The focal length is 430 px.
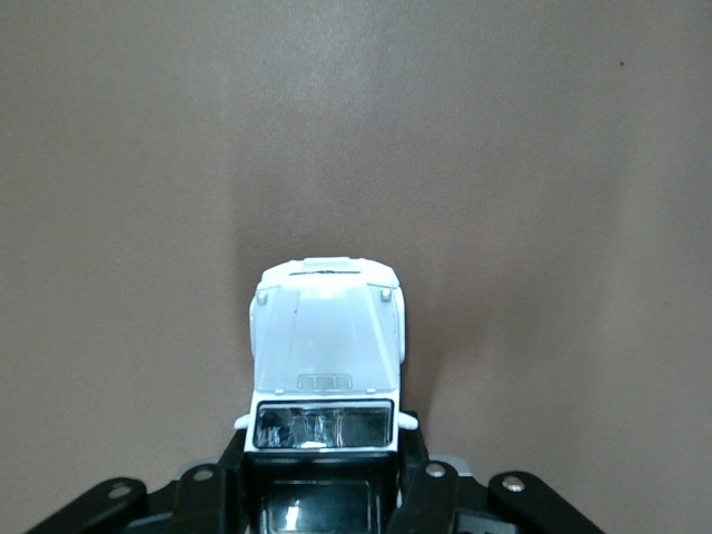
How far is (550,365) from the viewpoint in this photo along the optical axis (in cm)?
16.0

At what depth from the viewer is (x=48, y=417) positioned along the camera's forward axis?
0.556ft

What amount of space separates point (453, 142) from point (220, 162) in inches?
3.30

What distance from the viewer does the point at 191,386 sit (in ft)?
0.544

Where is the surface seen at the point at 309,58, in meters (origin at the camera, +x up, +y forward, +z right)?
(0.075, 0.151, -0.017)

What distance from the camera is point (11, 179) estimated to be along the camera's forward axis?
15.9cm

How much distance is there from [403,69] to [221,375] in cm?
13.1

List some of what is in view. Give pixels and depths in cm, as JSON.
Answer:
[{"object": "white jeep toy", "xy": [326, 334], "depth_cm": 12.9}]

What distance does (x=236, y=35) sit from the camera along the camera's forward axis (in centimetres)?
15.1

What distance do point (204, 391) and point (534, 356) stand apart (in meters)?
0.126

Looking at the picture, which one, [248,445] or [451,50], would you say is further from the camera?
[451,50]

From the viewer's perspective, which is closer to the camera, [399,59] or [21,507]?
[399,59]

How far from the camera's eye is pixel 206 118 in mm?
154

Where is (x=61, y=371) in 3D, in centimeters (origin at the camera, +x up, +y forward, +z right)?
(-3.9, 16.7, -11.7)

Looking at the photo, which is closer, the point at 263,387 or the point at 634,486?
the point at 263,387

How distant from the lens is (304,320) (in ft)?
0.424

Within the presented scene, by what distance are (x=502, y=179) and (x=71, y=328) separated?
0.171 metres

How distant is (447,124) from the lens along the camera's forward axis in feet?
0.497
